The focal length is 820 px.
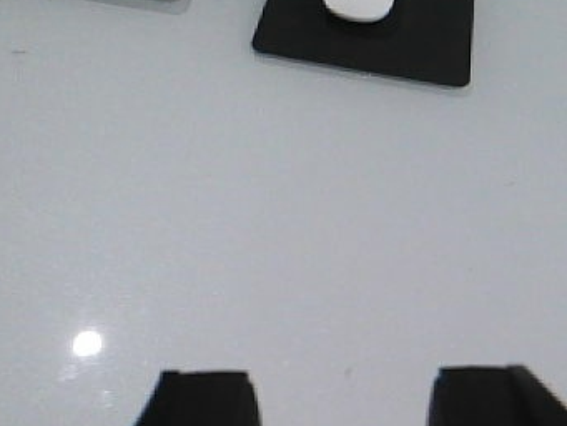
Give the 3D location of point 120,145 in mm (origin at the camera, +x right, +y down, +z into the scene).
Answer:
(-104, -43, 530)

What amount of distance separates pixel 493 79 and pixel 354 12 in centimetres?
11.6

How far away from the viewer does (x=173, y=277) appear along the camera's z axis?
0.46m

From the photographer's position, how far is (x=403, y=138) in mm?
554

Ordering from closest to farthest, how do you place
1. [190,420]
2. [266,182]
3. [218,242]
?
[190,420] → [218,242] → [266,182]

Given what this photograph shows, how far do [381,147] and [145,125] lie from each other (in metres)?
0.16

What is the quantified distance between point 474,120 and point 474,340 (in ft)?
0.61

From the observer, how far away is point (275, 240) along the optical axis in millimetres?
486

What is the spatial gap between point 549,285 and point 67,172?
0.30 meters

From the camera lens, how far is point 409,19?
0.65 metres

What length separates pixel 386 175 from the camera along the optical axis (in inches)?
20.85

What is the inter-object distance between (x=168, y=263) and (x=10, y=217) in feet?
0.32

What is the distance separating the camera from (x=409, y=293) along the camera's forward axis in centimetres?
46.7

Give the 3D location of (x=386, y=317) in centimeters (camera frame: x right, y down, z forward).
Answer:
(5.8, 5.8, 45.4)

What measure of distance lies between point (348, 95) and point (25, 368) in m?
0.29

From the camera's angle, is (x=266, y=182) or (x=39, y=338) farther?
(x=266, y=182)

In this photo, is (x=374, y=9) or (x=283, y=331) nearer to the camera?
(x=283, y=331)

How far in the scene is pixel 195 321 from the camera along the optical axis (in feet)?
1.46

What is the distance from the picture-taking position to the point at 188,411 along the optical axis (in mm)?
97

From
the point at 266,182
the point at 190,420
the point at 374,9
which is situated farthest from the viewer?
the point at 374,9

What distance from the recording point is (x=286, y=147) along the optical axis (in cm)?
54.0

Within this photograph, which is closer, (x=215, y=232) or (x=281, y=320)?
(x=281, y=320)

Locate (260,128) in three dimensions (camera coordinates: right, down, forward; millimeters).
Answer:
(-16, -56, 550)
